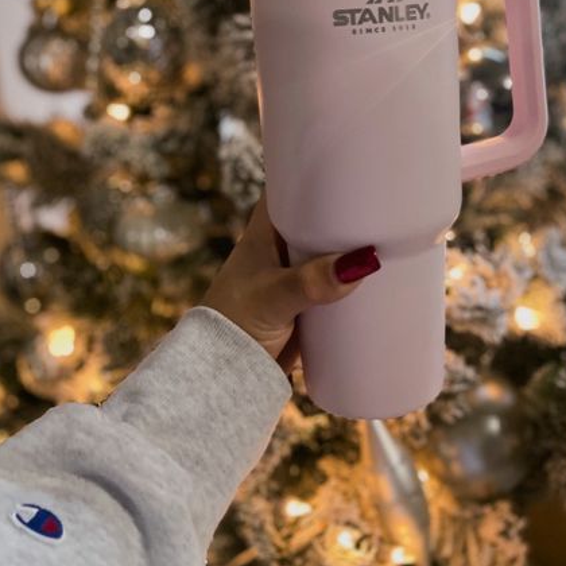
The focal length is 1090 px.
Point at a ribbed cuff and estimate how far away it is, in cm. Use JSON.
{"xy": [206, 404], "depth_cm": 52.9}
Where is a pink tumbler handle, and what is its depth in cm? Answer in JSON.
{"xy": [519, 53], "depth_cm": 57.1}
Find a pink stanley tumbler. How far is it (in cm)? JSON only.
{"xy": [375, 100], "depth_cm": 50.4}
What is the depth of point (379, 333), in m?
0.547
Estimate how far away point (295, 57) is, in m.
0.505
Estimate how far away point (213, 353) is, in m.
0.541
